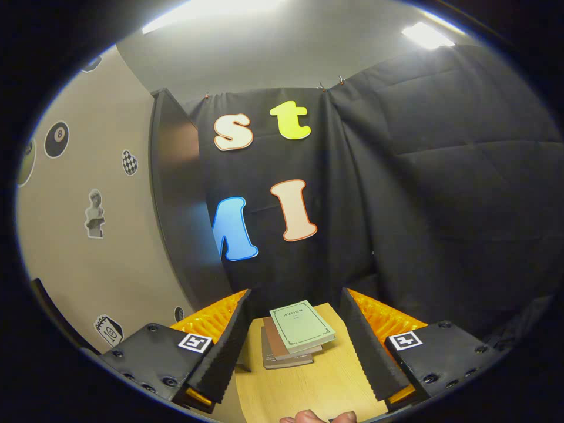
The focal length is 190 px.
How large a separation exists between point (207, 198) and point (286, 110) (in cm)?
64.5

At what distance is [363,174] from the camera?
770mm

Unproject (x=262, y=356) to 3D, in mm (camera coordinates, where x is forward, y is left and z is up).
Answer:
(495, 87, -608)

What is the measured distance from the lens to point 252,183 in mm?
813

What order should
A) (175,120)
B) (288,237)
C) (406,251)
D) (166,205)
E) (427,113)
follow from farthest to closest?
(288,237) > (406,251) > (427,113) > (175,120) > (166,205)

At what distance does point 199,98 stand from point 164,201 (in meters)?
0.833

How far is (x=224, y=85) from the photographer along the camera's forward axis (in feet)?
2.705

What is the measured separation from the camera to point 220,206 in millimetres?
778

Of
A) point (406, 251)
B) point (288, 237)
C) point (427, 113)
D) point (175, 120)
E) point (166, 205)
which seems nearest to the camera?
point (166, 205)

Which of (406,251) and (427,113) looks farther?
(406,251)

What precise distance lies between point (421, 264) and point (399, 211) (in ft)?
0.889

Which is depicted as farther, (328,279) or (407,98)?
(328,279)

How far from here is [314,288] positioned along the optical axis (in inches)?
33.26

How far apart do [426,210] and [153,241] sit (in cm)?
80.5

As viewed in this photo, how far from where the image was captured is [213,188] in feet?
2.552

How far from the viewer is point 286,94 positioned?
2.793 ft

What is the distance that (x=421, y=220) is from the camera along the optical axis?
57.1cm

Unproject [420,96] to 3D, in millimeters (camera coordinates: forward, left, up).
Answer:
(436, -519, 516)

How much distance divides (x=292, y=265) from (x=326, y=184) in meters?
0.460

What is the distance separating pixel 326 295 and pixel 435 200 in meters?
0.722

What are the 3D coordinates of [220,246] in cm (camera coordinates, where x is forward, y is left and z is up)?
(77.1, 27.0, -16.9)

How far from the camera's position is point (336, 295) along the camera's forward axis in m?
0.844

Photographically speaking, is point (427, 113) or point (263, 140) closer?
point (427, 113)
